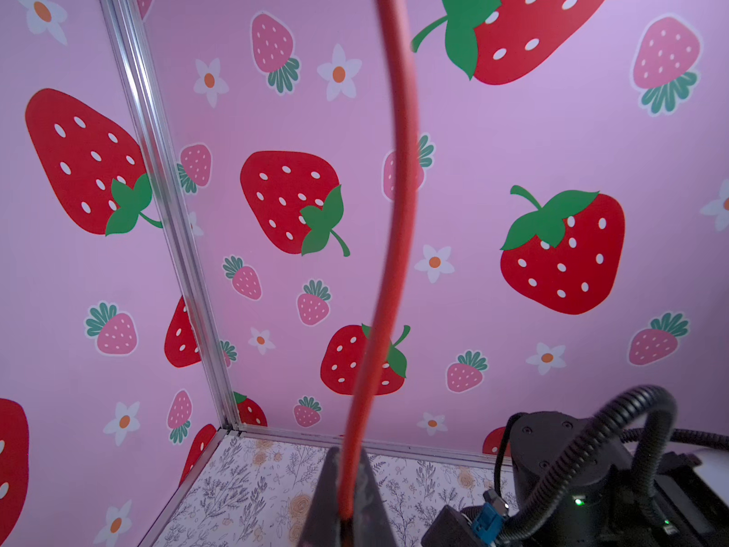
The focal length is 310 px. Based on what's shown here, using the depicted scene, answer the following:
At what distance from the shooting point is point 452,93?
42.9 cm

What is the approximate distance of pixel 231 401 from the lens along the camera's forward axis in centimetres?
70.6

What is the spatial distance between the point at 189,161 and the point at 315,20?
295mm

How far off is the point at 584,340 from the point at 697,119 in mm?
308

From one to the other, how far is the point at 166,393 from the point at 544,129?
0.744 m

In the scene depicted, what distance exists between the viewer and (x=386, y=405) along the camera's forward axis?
643 mm

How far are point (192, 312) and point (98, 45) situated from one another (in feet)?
1.395

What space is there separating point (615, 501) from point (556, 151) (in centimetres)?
39.3

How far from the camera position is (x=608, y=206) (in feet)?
1.482

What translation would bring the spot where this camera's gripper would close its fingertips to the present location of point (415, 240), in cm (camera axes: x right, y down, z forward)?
(8.8, -10.3, 41.8)

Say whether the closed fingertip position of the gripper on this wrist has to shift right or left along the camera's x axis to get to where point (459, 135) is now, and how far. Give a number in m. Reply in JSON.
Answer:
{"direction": "right", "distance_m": 0.138}

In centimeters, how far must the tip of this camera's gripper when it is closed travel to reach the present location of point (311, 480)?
57.3

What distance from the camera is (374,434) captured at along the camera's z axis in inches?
26.71

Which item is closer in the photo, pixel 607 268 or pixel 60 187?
pixel 60 187

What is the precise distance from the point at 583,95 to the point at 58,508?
853 mm

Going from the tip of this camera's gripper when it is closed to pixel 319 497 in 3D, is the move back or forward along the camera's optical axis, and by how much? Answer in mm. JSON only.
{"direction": "back", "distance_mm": 22}

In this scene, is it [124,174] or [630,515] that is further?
[124,174]

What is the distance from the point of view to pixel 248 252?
569 mm

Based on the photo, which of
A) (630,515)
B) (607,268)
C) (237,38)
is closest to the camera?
(630,515)

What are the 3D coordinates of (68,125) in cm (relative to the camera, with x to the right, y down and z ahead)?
(-39.9, -18.6, 39.5)

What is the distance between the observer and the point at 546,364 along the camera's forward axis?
0.552 metres

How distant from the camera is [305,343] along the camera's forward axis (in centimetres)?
62.1

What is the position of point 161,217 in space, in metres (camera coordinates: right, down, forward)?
(-0.374, -0.095, 0.543)

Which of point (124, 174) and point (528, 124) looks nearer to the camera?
point (528, 124)

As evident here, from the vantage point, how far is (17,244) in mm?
340

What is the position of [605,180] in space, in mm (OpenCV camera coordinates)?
(328, -118, 441)

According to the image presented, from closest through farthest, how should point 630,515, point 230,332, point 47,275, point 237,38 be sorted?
1. point 630,515
2. point 47,275
3. point 237,38
4. point 230,332
